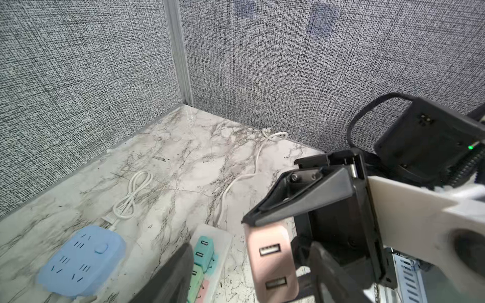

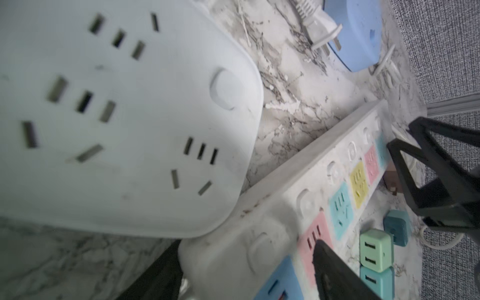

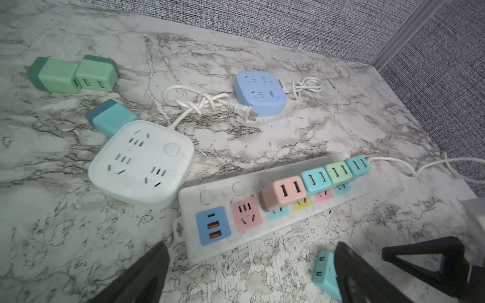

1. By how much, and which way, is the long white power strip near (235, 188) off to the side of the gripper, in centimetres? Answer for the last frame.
Maybe 1.5 cm left.
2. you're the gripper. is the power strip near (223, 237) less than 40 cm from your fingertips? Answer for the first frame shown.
yes
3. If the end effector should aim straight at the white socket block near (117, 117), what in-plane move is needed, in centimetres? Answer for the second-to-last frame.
4.4 cm left and 7.2 cm up, roughly.
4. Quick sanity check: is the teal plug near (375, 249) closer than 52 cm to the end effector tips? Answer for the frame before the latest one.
yes
